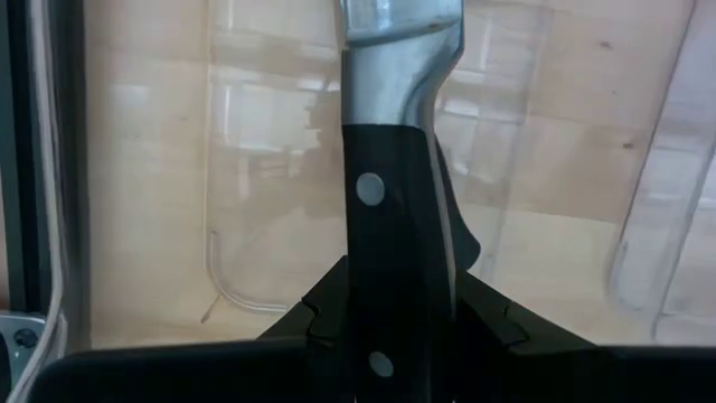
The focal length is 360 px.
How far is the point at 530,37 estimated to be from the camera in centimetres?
15.7

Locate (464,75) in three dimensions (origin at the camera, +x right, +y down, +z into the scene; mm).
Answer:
(46, -57, 160)

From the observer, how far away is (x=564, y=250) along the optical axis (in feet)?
0.603

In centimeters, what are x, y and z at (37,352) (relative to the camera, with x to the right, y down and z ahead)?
(-14.7, 6.6, 16.3)

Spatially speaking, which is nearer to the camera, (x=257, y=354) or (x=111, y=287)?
(x=257, y=354)

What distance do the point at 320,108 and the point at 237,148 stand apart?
0.042 m

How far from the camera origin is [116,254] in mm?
174

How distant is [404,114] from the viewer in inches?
2.67

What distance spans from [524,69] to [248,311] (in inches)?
6.87

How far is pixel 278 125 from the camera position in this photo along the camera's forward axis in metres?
0.161

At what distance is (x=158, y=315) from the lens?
183 millimetres

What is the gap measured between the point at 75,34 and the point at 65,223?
8.0 cm

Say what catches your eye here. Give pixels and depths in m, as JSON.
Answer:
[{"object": "knife", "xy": [397, 191], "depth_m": 0.069}]

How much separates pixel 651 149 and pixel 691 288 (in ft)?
0.273

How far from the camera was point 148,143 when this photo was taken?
16.1cm

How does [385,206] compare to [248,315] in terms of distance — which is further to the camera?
[248,315]

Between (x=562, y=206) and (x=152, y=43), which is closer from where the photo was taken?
(x=152, y=43)

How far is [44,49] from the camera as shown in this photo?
0.141 metres
